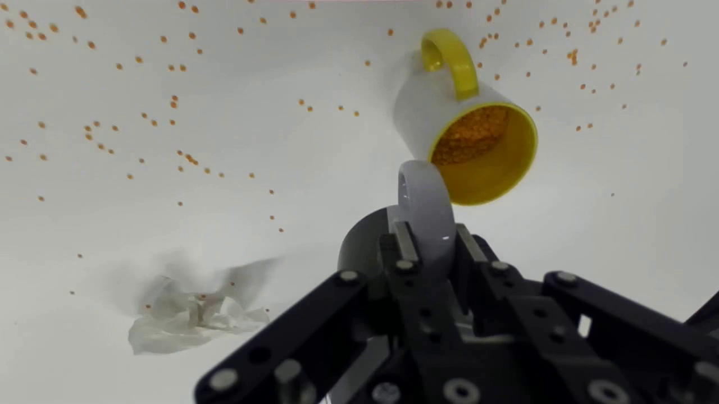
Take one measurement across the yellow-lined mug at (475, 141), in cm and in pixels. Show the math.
Actual size ≈ 12.1 cm
Endpoints: (414, 74), (515, 185)
Apparent size = √((515 − 414)² + (185 − 74)²) = 150 px
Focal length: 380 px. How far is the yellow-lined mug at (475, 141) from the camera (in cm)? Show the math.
Depth = focal length × actual size ÷ apparent size = 380 × 12.1 ÷ 150 = 30.7 cm
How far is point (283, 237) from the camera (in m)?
0.40
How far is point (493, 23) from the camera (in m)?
0.31
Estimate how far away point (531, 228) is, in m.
0.45
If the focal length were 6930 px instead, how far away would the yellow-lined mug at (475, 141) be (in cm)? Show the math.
Depth = focal length × actual size ÷ apparent size = 6930 × 12.1 ÷ 150 = 559.0 cm
